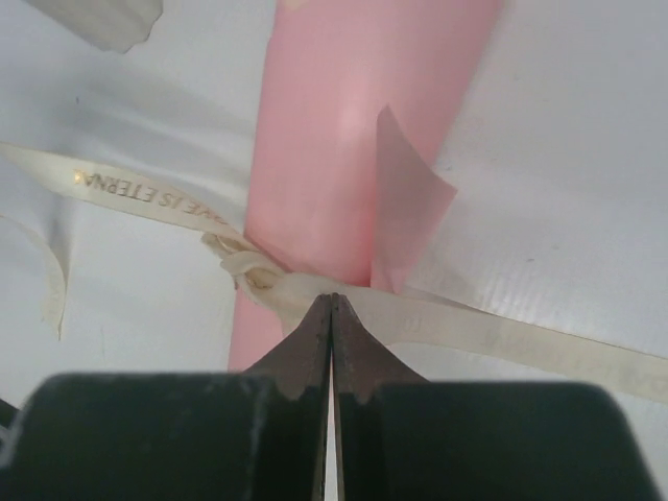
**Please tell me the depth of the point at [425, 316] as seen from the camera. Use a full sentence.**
In this image, the depth of the point at [425, 316] is roughly 26.1 centimetres.

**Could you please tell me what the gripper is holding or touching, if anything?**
Its fingertips appear to be at the cream ribbon tied around the pink item, though whether they are gripping it is unclear.

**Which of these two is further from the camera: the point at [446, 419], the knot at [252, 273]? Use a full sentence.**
Measured from the camera, the farther of the point at [446, 419] and the knot at [252, 273] is the knot at [252, 273].

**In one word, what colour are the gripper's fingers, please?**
Black

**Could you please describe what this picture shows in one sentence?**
A dark gripper is positioned over a pink, paper-like item tied with a cream ribbon that has printed lettering, all on a white surface.

